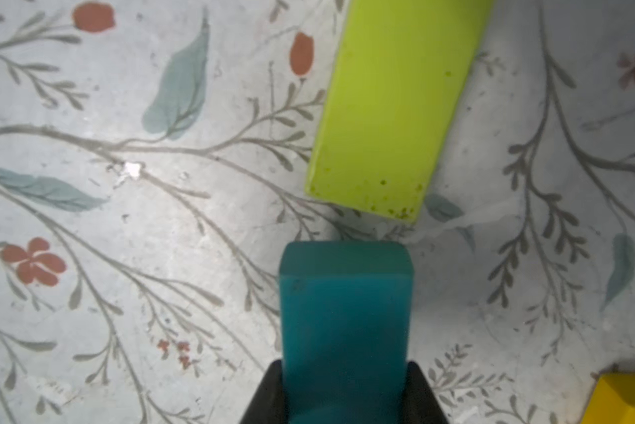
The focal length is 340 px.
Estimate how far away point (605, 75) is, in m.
0.094
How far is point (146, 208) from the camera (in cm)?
9.4
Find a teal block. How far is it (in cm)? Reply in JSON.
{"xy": [344, 423], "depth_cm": 8.0}
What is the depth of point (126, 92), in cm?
8.5
